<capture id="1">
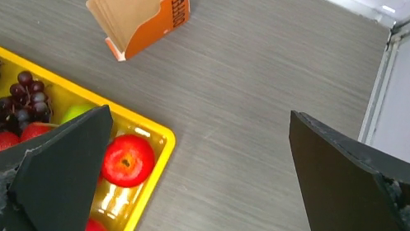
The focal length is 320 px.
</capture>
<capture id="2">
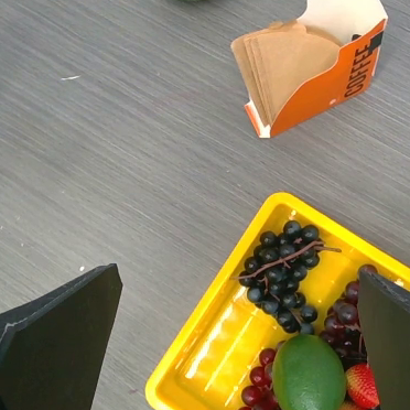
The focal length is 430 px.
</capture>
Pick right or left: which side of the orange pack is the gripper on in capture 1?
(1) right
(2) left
1
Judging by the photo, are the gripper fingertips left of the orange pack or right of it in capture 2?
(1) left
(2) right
1
